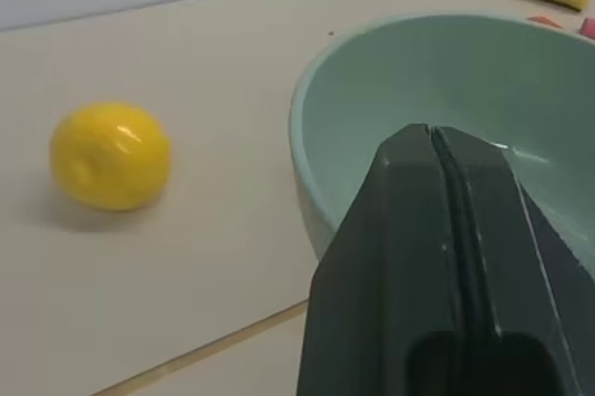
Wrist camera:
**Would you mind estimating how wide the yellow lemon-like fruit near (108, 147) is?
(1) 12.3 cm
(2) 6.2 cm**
(2) 6.2 cm

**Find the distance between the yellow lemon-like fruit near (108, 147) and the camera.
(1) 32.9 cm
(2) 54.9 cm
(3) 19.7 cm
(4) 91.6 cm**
(1) 32.9 cm

